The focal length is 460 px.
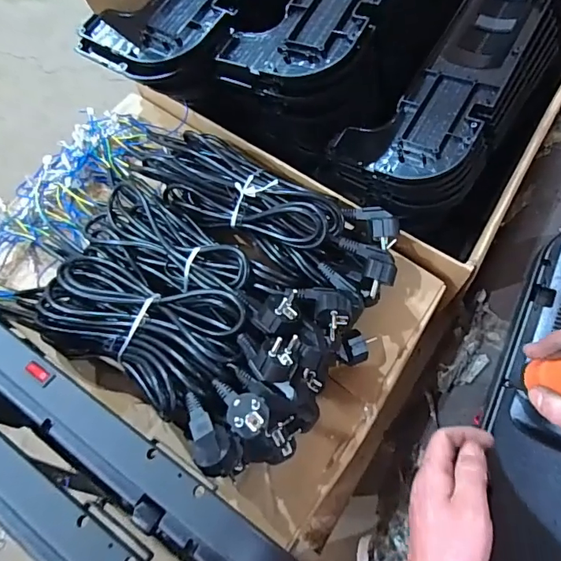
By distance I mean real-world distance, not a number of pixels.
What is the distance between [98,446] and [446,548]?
30.1 centimetres

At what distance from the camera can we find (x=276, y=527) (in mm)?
501

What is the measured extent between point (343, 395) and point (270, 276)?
0.158 m

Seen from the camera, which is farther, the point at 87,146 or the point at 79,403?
the point at 87,146

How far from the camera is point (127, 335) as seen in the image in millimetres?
502

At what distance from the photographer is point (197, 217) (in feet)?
1.856

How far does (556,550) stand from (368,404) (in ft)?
0.741

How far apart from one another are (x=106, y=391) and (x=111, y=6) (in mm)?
486

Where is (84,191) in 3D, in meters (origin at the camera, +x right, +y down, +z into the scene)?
(-0.265, -0.126, 0.643)

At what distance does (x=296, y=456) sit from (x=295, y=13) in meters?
0.522

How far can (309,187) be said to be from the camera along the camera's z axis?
1.906 ft

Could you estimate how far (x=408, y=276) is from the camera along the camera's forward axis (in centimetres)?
55.4

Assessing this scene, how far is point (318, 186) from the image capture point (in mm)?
578

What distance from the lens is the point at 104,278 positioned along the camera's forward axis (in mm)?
543

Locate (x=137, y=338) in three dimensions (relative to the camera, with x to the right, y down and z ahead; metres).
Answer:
(-0.144, 0.054, 0.500)

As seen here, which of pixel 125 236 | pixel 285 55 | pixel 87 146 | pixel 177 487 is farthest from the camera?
pixel 87 146

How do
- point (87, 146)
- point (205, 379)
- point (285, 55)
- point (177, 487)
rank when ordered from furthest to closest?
point (87, 146)
point (285, 55)
point (205, 379)
point (177, 487)

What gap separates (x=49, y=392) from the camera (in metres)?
0.453

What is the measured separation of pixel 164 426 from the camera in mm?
549

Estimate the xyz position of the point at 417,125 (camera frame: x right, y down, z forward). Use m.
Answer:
(0.176, -0.199, 0.550)

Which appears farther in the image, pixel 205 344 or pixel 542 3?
pixel 542 3

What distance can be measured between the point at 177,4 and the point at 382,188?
358 mm
